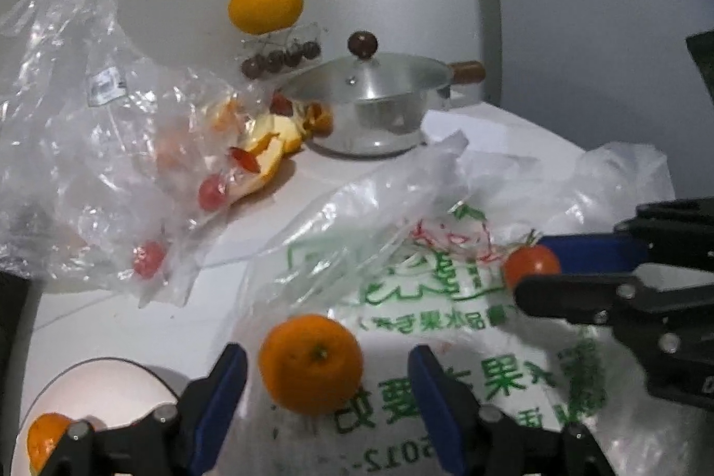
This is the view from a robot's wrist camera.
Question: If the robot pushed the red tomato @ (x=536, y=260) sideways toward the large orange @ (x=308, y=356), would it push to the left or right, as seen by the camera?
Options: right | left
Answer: left

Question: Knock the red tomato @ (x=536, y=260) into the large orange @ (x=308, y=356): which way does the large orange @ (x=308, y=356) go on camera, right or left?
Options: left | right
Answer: left

